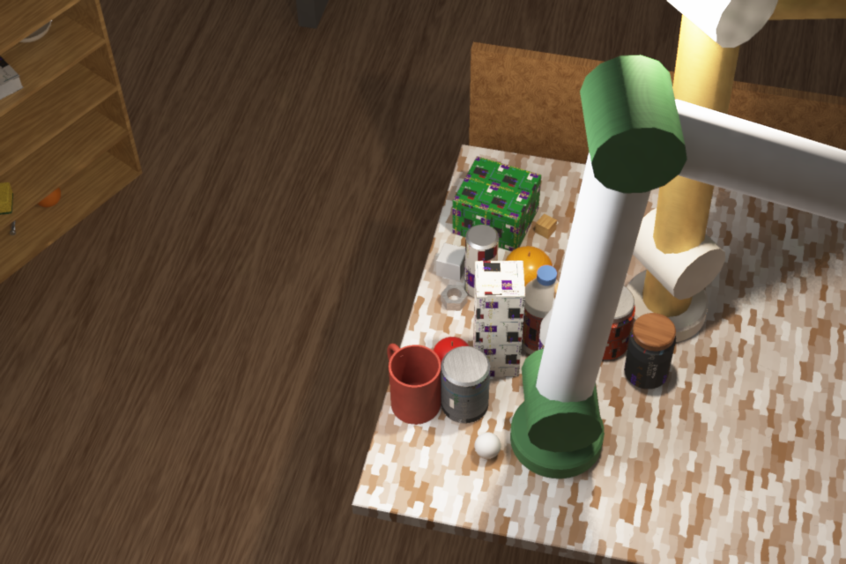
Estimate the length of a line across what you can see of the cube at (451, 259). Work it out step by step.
True size ≈ 5.5 cm
Edge pixels: (447, 278), (455, 246)
Size in pixels = √((455 - 447)² + (278 - 246)²) = 33 px
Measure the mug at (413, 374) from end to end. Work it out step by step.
True size ≈ 12.3 cm
Edge pixels: (413, 345), (413, 424)
Size in pixels = 424 - 345 = 79 px
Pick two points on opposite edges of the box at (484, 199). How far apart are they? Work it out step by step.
True size ≈ 13.9 cm
Edge pixels: (457, 191), (534, 215)
Size in pixels = √((534 - 457)² + (215 - 191)²) = 81 px
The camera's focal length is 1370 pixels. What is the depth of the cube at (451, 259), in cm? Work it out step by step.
Depth = focal length × true size / size in pixels = 1370 × 5.5 / 33 = 228.3 cm
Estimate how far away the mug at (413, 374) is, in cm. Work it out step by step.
Depth = focal length × true size / size in pixels = 1370 × 12.3 / 79 = 213.3 cm
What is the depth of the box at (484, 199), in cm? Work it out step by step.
Depth = focal length × true size / size in pixels = 1370 × 13.9 / 81 = 235.1 cm
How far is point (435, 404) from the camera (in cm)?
210.7
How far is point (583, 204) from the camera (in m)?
1.658
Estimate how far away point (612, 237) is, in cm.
166.7
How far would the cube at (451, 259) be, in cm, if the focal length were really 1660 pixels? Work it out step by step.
Depth = focal length × true size / size in pixels = 1660 × 5.5 / 33 = 276.7 cm
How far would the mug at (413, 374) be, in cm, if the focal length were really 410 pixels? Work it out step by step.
Depth = focal length × true size / size in pixels = 410 × 12.3 / 79 = 63.8 cm
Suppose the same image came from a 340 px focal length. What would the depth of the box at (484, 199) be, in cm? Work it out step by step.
Depth = focal length × true size / size in pixels = 340 × 13.9 / 81 = 58.3 cm
